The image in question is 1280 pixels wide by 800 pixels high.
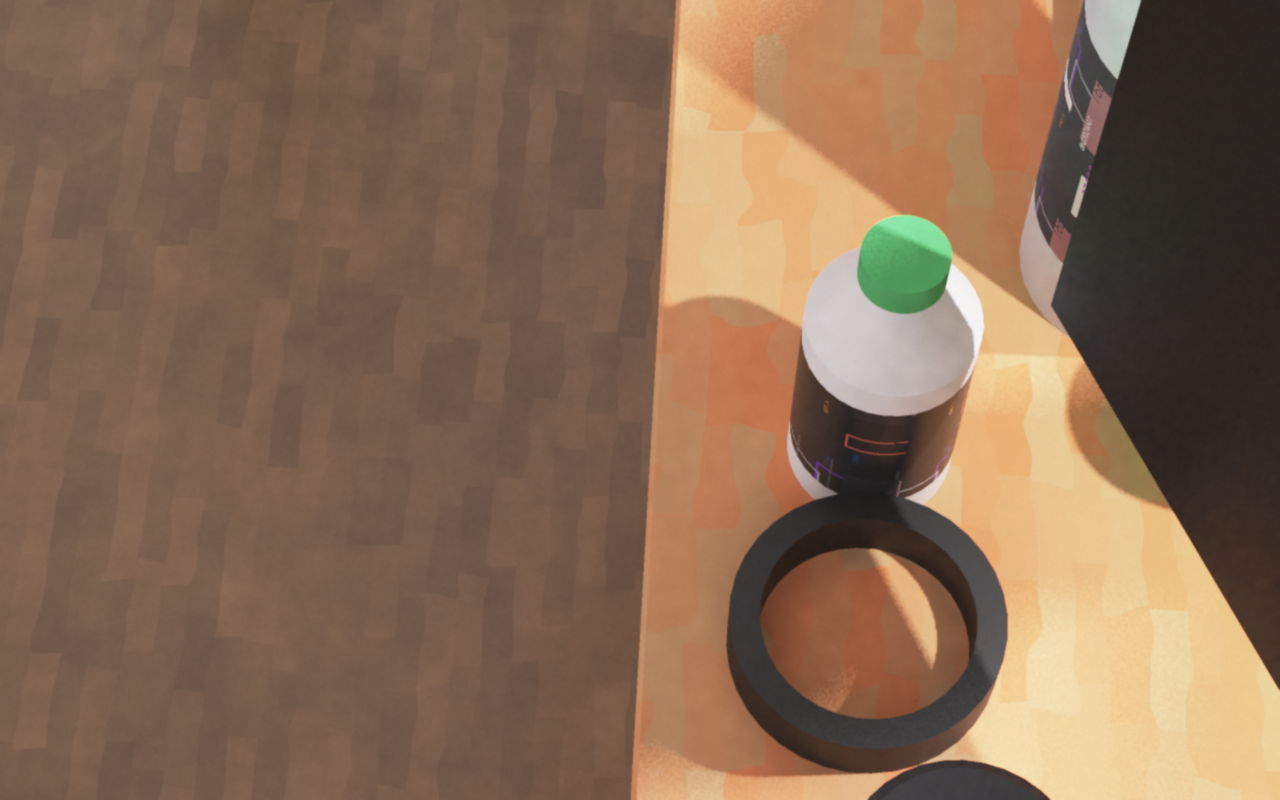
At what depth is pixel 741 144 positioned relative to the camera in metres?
1.01

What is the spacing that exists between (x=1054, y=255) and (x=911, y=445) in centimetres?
10.9

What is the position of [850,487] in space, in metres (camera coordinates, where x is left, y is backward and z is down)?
(-0.075, -0.914, 0.031)

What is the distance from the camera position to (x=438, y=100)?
7.119 feet

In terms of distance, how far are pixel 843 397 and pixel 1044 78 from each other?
0.759ft

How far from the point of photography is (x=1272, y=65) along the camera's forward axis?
2.027ft

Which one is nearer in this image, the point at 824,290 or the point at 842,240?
the point at 824,290

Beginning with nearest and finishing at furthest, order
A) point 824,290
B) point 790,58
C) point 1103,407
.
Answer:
point 824,290 → point 1103,407 → point 790,58

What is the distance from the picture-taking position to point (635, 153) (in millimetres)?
2146

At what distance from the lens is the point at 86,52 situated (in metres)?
2.19

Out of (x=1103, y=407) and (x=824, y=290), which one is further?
(x=1103, y=407)

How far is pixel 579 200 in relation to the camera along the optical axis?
212.3 centimetres

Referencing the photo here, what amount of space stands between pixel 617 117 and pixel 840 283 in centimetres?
132.9

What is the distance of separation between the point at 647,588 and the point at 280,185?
126.9 centimetres

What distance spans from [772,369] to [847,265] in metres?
0.11

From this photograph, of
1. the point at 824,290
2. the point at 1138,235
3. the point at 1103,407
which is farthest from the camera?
the point at 1103,407

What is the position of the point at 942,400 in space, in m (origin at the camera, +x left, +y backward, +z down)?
(-0.102, -0.863, 0.000)

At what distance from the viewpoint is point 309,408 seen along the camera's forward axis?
6.645ft

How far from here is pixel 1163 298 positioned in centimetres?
72.6

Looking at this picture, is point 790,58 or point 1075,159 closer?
point 1075,159

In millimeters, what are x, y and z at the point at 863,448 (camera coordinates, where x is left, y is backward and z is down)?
(-78, -886, 17)

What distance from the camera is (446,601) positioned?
1946 millimetres

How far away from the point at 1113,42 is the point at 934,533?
0.19m
